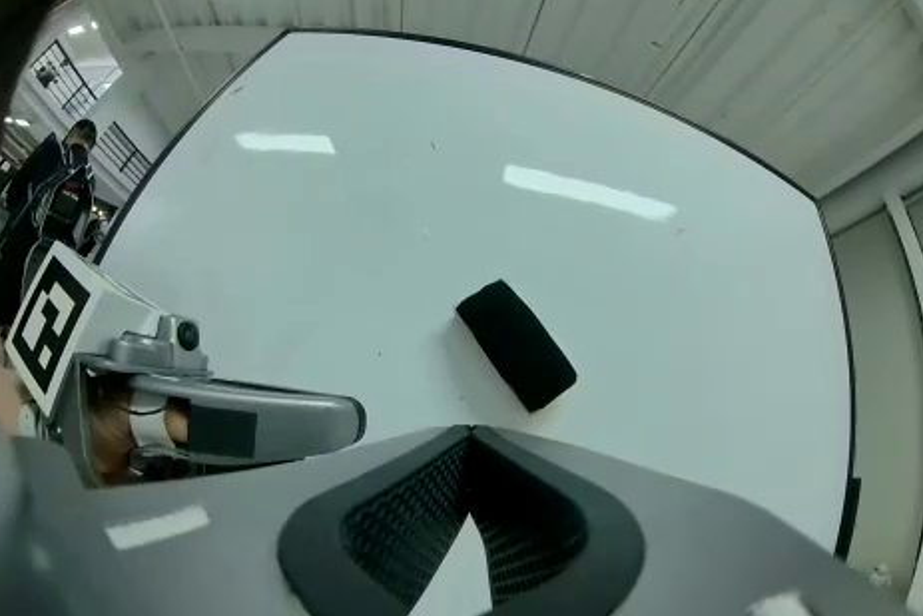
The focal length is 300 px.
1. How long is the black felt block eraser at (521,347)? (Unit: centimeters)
11.0 centimeters
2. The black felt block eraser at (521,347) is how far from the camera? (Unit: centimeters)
24.5 centimeters
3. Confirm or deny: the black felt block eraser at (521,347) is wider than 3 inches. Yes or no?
No
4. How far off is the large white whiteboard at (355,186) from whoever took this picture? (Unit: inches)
11.8 inches
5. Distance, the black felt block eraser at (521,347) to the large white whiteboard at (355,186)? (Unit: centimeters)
23.8 centimeters
